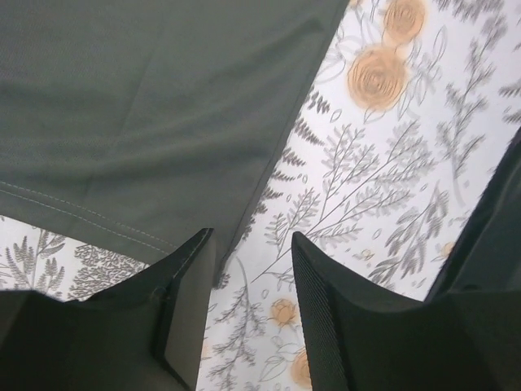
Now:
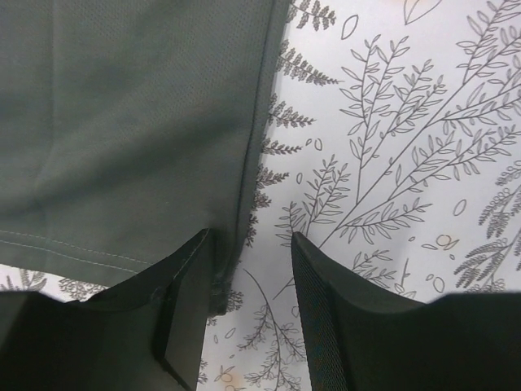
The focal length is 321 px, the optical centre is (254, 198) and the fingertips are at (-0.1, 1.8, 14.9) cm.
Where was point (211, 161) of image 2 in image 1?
[236, 175]
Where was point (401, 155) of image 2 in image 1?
[350, 195]
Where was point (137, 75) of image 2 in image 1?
[202, 106]
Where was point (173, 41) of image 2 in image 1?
[233, 94]
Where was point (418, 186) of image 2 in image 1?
[357, 216]
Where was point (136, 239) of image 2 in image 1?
[161, 221]
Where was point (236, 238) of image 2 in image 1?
[237, 232]
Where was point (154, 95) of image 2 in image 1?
[210, 122]
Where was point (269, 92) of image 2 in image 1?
[285, 140]
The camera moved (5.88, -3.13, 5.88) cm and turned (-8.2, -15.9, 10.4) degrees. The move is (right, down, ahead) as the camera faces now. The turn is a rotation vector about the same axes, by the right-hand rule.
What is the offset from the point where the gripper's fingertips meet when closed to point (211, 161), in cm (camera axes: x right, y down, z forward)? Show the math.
Match in image 1: (236, 175)
Lens distortion: small
Without the rotation = (236, 175) rotated by (8.2, 15.9, -10.4) degrees = (318, 122)
Disparity in x = 318 - 211 = 107 px
Pixels from centre = 318 - 254 = 64 px
Depth = (focal length × move right - pixels from centre × move ahead) / disparity = (321 × 5.88 - 64 × 5.88) / 107 = (1887.48 - 376.32) / 107 = 1511.16 / 107 = 14.1 cm
Right of the camera = (x - centre x) × depth / focal length = (211 - 254) × 14.1 / 321 = -1.9 cm
Down from the camera = (y - centre y) × depth / focal length = (161 - 198) × 14.1 / 321 = -1.6 cm
From the fingertips = (right, down, depth) - fingertips = (-1.9, -1.6, 14.1) - (-0.1, 1.8, 14.9) = (-1.8, -3.4, -0.8) cm
Would closing now pinch that exact spot? no
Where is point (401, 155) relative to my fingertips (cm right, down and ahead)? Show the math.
Match in image 1: (350, 195)
Lens distortion: small
Without the rotation = (350, 195) rotated by (8.2, 15.9, -10.4) degrees = (454, 116)
Disparity in x = 454 - 401 = 53 px
Pixels from centre = 454 - 254 = 200 px
Depth = (focal length × move right - pixels from centre × move ahead) / disparity = (321 × 5.88 - 200 × 5.88) / 53 = (1887.48 - 1176) / 53 = 711.48 / 53 = 13.4 cm
Right of the camera = (x - centre x) × depth / focal length = (401 - 254) × 13.4 / 321 = 6.1 cm
Down from the camera = (y - centre y) × depth / focal length = (155 - 198) × 13.4 / 321 = -1.8 cm
From the fingertips = (right, down, depth) - fingertips = (6.1, -1.8, 13.4) - (-0.1, 1.8, 14.9) = (6.2, -3.6, -1.5) cm
Would closing now pinch that exact spot? no
